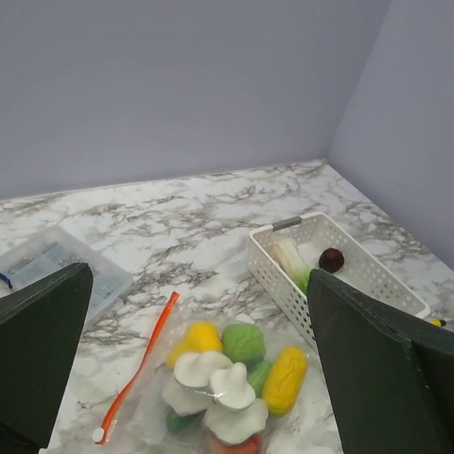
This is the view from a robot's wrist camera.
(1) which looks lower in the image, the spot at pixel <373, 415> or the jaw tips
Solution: the spot at pixel <373, 415>
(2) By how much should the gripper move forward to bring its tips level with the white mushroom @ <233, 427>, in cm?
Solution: 2.2 centimetres
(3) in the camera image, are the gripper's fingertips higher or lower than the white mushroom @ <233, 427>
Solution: higher
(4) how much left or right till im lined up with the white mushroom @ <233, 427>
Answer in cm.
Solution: 3.2 centimetres right
